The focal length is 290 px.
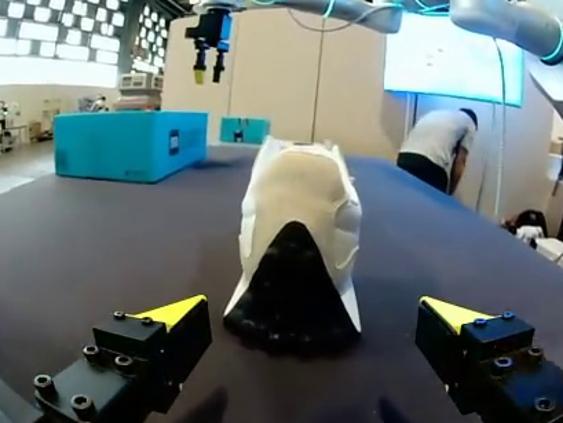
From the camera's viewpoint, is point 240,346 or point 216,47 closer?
point 240,346

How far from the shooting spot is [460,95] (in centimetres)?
153.2

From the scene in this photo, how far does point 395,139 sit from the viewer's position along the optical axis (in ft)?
7.172

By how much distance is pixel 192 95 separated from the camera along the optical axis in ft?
8.468

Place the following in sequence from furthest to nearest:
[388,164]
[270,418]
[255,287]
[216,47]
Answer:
[388,164] > [216,47] > [255,287] > [270,418]

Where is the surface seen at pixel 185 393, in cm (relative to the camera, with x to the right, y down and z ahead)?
(-5.6, 10.1, 13.3)

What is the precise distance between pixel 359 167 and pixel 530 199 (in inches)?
94.29

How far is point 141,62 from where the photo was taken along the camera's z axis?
565.6 centimetres

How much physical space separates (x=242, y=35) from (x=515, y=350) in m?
2.772

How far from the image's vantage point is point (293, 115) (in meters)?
2.362

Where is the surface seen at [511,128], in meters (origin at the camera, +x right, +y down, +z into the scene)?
(2.018, -0.708, 1.909)

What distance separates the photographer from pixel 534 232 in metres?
1.717

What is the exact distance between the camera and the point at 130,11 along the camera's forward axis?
5.087 m

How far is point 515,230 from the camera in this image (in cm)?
194.6

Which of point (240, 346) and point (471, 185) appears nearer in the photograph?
point (240, 346)

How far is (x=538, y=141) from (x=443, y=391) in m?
2.967

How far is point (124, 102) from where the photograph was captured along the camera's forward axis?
152.48 inches

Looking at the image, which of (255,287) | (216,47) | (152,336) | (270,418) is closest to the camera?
(152,336)

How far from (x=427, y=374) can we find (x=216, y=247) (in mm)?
239

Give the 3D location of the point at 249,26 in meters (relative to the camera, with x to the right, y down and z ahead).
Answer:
(-0.329, -1.635, 2.228)

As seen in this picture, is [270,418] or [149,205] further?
[149,205]

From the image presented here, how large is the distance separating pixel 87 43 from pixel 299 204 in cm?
716.6

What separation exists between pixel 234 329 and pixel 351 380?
0.276 ft
